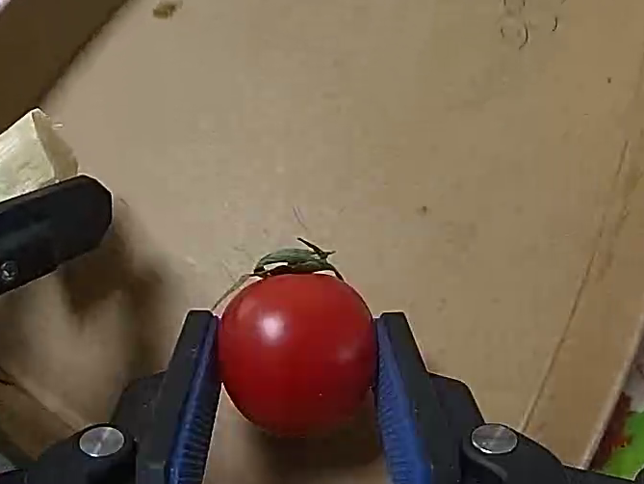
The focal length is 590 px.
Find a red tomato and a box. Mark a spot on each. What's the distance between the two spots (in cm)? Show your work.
Red tomato: at (295, 336), depth ≈ 10.7 cm
Box: at (397, 18), depth ≈ 19.4 cm
Offset in the image plane ≈ 9.0 cm
Depth offset = 19.4 − 10.7 = 8.7 cm
Distance = √(offset in the image plane² + depth offset²) = √(9.0² + 8.7²) = 12.5 cm
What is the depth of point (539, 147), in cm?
15.9
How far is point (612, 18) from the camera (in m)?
0.179
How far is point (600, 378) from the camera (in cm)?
10.1
